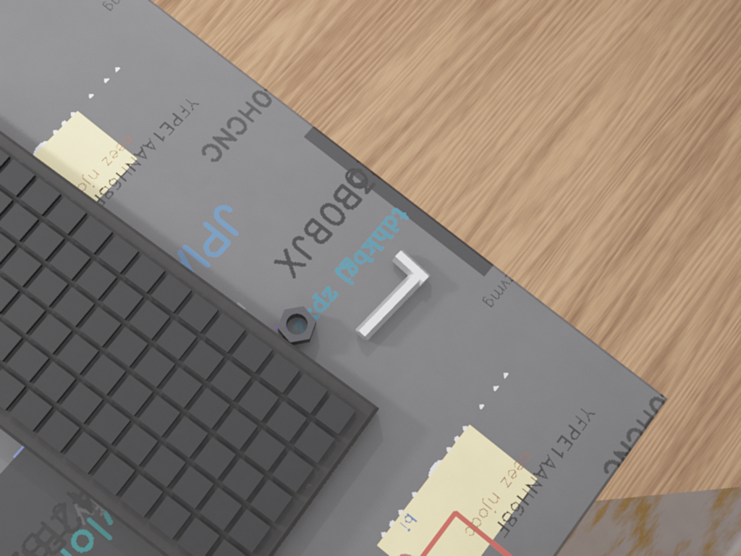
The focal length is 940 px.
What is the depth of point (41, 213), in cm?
53.3
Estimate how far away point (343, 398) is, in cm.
51.9
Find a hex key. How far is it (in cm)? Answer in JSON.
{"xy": [395, 296], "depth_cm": 54.1}
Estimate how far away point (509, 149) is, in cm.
160.2
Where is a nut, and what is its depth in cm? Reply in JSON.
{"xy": [293, 314], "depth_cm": 53.4}
